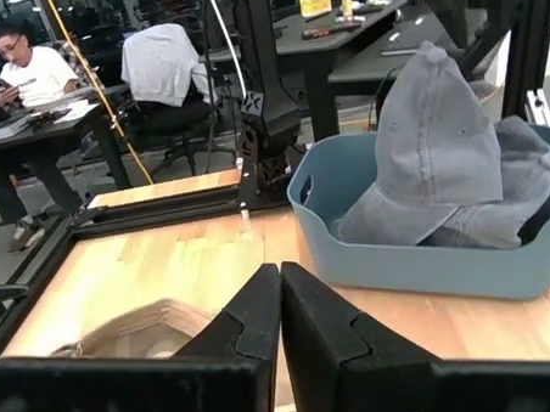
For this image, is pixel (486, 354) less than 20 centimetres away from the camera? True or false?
false
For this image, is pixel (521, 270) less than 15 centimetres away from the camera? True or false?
false
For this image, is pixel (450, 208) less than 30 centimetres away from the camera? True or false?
false
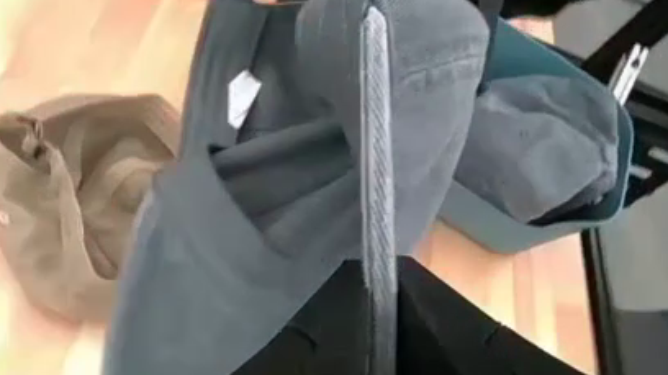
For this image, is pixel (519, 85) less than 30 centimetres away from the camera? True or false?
false
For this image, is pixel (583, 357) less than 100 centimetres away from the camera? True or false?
true
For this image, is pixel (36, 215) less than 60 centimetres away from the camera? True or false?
true
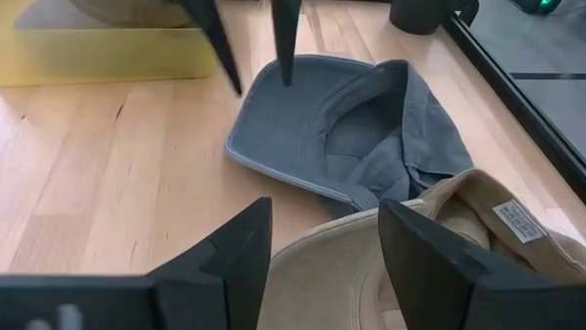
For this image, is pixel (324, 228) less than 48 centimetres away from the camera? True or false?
true
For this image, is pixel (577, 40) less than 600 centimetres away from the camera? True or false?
true
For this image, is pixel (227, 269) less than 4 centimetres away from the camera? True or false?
false
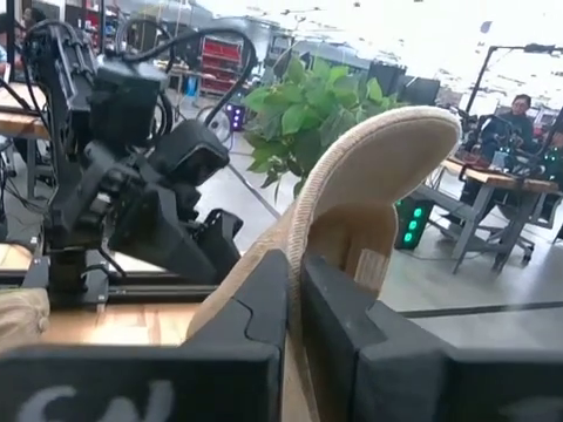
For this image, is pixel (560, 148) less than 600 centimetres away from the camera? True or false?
true
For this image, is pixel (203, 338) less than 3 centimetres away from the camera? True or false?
false
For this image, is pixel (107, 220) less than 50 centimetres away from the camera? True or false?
true
